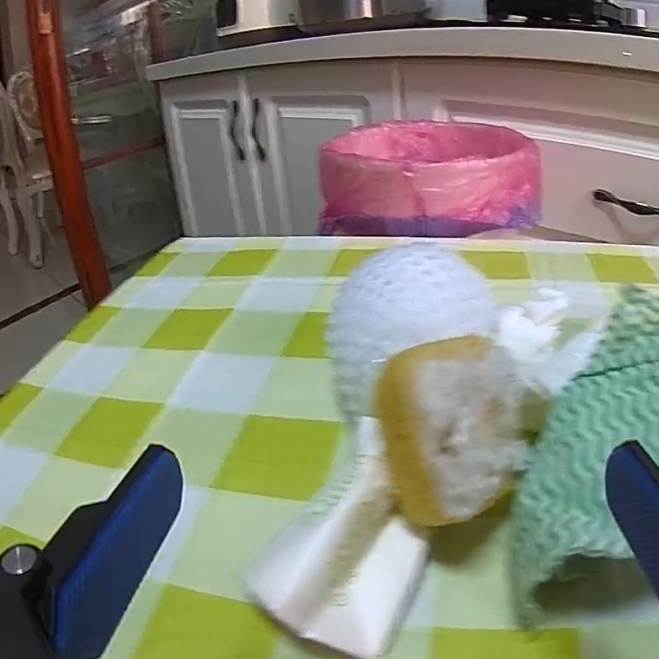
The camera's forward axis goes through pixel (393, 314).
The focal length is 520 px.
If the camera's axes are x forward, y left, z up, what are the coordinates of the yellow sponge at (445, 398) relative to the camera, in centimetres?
(16.8, -1.7, -3.1)
